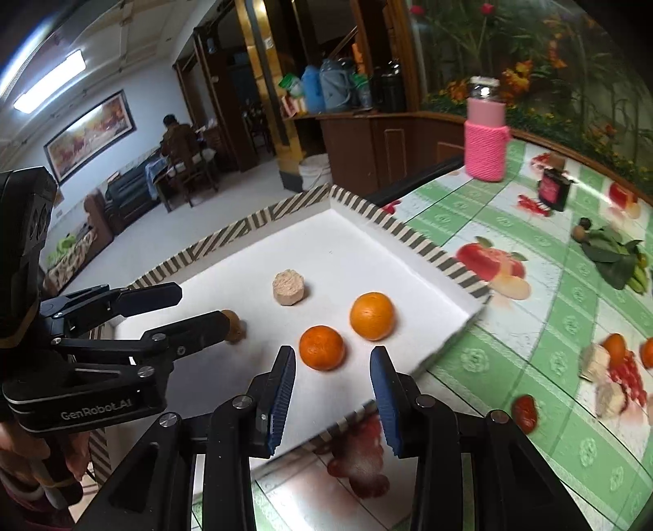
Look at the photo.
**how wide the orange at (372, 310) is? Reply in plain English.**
I'd say 31 mm.

